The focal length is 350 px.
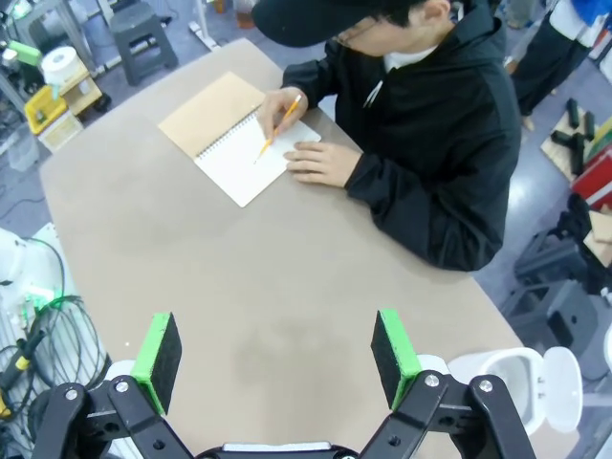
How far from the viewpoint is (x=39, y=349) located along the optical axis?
0.629 metres

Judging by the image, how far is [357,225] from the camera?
600 mm

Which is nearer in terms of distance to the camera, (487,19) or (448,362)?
(487,19)

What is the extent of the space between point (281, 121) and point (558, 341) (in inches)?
47.39

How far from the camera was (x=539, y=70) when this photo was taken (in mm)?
1301

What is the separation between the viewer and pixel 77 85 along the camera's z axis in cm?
156.2

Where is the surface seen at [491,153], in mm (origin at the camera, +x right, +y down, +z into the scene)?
(269, -123, 447)

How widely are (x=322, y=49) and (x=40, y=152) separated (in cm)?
187.5

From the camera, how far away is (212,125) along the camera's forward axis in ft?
2.187

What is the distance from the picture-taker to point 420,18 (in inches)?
13.58

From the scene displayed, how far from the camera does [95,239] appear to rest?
22.90 inches

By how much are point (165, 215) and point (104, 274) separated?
0.160m

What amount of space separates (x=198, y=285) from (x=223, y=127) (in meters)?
0.320

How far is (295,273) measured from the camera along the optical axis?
1.872ft

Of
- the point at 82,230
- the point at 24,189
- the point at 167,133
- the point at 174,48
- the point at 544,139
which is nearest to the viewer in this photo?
the point at 82,230

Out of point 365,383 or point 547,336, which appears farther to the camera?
point 547,336

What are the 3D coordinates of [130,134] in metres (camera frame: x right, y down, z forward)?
(-0.379, -0.224, 0.663)

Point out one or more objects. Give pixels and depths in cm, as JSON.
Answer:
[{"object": "spiral notebook", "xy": [234, 140], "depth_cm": 65.2}, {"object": "matt tan table", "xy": [220, 287], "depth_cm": 56.0}]
